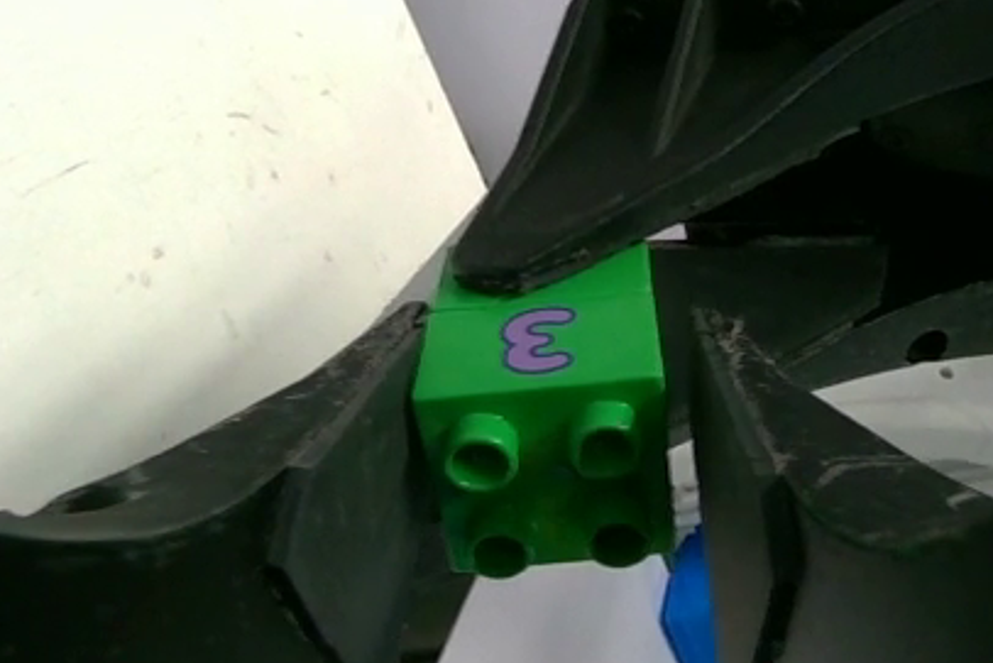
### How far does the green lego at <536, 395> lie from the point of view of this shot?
About 4.8 in.

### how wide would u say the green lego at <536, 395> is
About 1.2 in.

